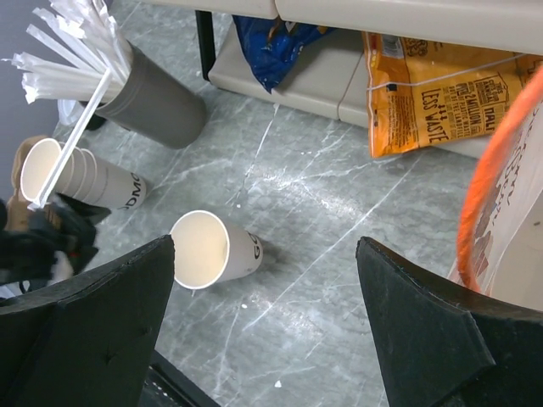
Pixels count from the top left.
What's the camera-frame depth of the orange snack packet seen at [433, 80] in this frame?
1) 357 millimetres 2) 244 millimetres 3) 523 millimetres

1)

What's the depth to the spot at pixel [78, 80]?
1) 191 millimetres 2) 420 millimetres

2)

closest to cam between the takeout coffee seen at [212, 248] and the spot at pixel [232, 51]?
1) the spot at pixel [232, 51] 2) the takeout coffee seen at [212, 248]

2)

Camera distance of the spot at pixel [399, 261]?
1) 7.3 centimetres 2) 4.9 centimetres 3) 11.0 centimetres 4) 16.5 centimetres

3)

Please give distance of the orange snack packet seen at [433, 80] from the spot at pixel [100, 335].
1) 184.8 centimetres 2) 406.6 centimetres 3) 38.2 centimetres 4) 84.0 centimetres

3)

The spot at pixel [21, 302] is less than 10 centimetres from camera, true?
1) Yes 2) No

1)

